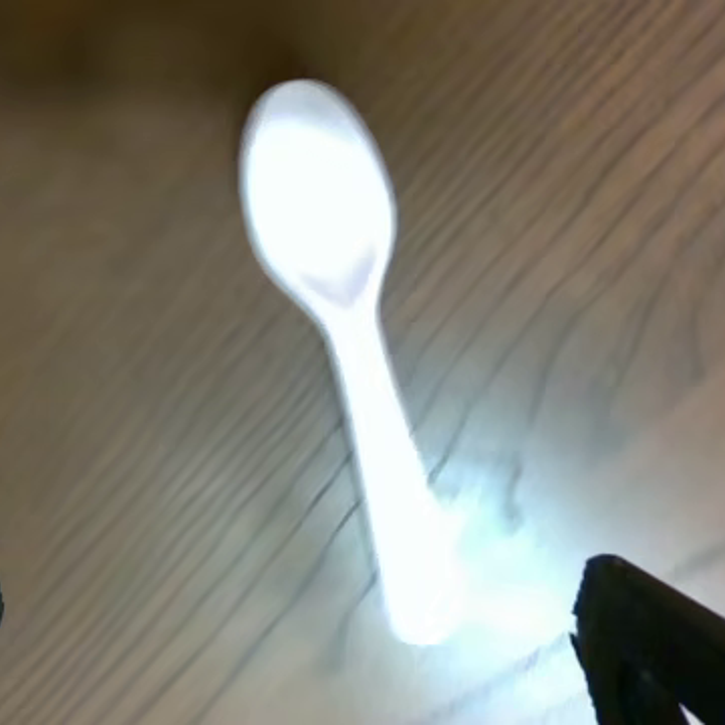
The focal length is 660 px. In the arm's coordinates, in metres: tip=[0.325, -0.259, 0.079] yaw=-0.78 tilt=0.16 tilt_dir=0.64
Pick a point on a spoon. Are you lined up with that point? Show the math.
Spoon: pixel (313, 172)
Spot straight below the gripper: (275, 404)
Error right in the picture ≈ 0.009 m
Error up in the picture ≈ 0.061 m
Picture right, in the arm's axes = (cos(yaw), sin(yaw)) = (cos(-0.78), sin(-0.78)) = (0.711, -0.703)
Picture up, in the arm's axes = (-sin(yaw), cos(yaw)) = (0.703, 0.711)
Move = error right × picture right + error up × picture up = 0.009 × (0.711, -0.703) + 0.061 × (0.703, 0.711) = (0.049, 0.037) m
Target = tip + move = (0.325, -0.259) + (0.049, 0.037) = (0.374, -0.222) m
Distance to move = √(0.049² + 0.037²) = 0.061 m
Lined up (within 0.02 m)? 0.061 ≥ 0.02, so no
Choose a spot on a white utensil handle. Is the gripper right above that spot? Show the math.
White utensil handle: pixel (411, 530)
Spot straight below the gripper: (275, 404)
Error right in the picture ≈ 0.040 m
Error up in the picture ≈ -0.039 m
Picture right, in the arm's axes = (cos(yaw), sin(yaw)) = (cos(-0.78), sin(-0.78)) = (0.711, -0.703)
Picture up, in the arm's axes = (-sin(yaw), cos(yaw)) = (0.703, 0.711)
Move = error right × picture right + error up × picture up = 0.040 × (0.711, -0.703) + (-0.039) × (0.703, 0.711) = (0.001, -0.056) m
Target = tip + move = (0.325, -0.259) + (0.001, -0.056) = (0.326, -0.315) m
Distance to move = √(0.001² + (-0.056)²) = 0.056 m
Lined up (within 0.02 m)? 0.056 ≥ 0.02, so no
